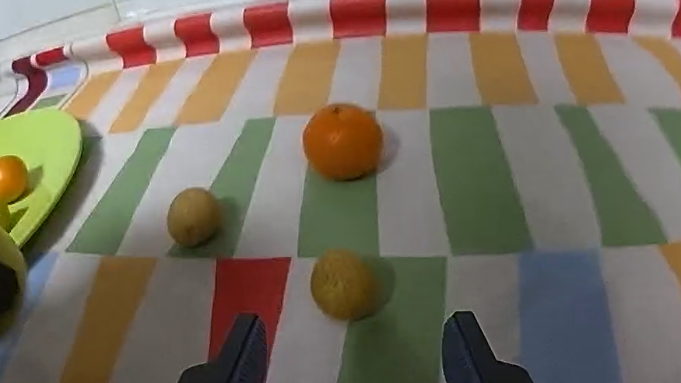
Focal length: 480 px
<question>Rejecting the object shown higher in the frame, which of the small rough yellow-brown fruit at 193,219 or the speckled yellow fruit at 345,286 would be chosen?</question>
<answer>the speckled yellow fruit</answer>
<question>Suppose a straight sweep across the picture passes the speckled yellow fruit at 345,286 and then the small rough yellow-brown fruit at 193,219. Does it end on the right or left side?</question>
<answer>left</answer>
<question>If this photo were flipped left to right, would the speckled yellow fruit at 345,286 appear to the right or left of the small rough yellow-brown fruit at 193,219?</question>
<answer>left</answer>
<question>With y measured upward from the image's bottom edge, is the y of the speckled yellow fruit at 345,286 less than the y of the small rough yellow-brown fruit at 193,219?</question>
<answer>yes</answer>
